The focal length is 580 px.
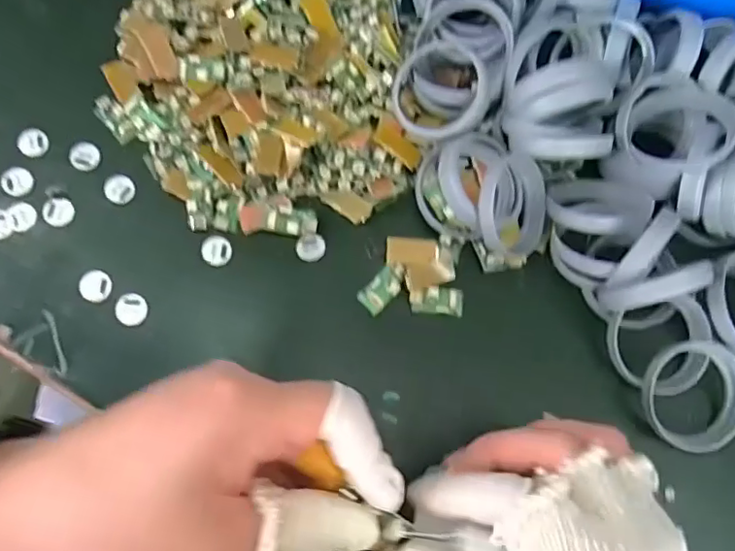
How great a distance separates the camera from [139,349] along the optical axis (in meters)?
0.318

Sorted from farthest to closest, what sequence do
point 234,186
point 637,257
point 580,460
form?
point 234,186 > point 637,257 > point 580,460

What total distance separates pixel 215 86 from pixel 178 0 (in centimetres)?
6.9

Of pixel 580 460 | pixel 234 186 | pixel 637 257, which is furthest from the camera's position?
pixel 234 186

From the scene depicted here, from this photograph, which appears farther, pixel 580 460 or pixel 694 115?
pixel 694 115

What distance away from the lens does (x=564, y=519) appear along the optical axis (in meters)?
0.200

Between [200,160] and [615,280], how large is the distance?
250 millimetres

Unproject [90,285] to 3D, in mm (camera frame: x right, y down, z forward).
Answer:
(-158, 6, 323)

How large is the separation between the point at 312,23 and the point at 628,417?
1.054 feet

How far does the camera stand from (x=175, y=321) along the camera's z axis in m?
0.326

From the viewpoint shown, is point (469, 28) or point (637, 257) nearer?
point (637, 257)

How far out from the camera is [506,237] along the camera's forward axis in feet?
1.146

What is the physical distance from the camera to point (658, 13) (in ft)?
1.285

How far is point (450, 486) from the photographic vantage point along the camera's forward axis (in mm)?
229

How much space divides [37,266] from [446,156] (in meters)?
0.243

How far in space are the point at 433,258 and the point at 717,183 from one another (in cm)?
17.0

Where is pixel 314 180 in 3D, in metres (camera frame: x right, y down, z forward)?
(-0.033, -0.058, 0.353)

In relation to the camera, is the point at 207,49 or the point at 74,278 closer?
the point at 74,278

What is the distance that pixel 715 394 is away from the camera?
1.139 ft

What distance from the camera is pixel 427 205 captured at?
35.6cm

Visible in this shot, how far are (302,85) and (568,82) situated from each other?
6.34 inches

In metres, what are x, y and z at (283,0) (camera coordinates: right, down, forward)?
(-0.059, -0.192, 0.401)

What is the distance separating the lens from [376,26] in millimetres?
387
